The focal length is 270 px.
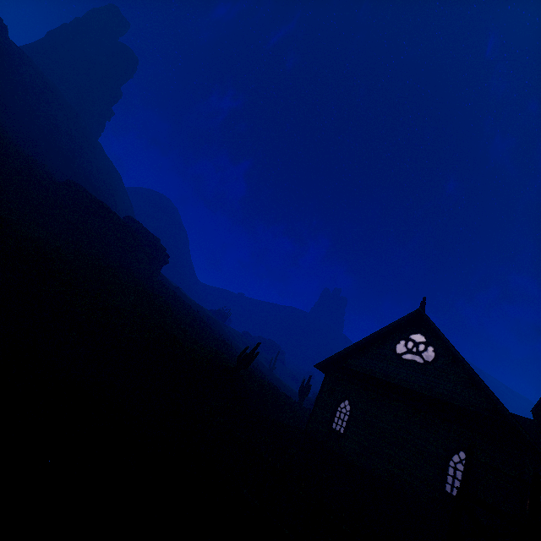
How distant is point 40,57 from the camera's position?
177 feet

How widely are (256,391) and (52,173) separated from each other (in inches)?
1607

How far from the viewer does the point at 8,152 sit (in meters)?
27.6

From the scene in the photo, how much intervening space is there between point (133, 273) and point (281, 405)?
66.6 feet

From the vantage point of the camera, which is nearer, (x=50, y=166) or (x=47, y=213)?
(x=47, y=213)

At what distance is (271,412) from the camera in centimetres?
2227

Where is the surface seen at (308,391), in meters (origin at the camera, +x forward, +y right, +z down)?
(30.52, 4.24, 13.68)

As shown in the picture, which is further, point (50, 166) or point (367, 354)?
point (50, 166)

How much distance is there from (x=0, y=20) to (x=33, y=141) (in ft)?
74.7

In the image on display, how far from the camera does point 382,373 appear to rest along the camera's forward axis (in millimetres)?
16375

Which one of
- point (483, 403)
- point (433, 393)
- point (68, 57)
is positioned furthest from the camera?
point (68, 57)

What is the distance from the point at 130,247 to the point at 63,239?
10.9 metres

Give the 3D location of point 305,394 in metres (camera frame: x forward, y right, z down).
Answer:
(30.56, 3.96, 13.99)

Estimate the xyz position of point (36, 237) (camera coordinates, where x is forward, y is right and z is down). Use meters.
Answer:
(17.42, -15.05, -2.10)

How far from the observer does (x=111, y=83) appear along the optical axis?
6194 cm

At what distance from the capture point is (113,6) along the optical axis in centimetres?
6412

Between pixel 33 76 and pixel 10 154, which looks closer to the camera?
pixel 10 154

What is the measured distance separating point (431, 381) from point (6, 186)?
1368 inches

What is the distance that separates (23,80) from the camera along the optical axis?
139 ft

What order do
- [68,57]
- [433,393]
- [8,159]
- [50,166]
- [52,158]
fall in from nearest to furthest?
[433,393], [8,159], [50,166], [52,158], [68,57]

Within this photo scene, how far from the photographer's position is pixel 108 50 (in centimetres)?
6328

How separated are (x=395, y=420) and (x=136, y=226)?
4211cm

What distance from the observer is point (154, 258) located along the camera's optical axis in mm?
40500
